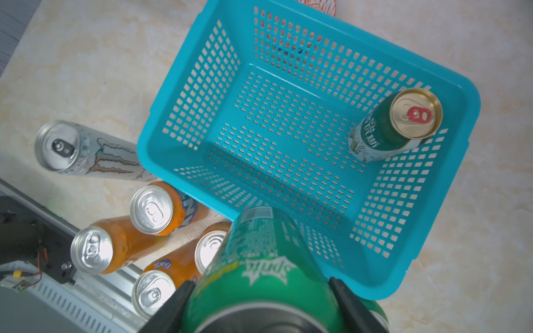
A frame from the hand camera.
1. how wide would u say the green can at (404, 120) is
5.9 cm.
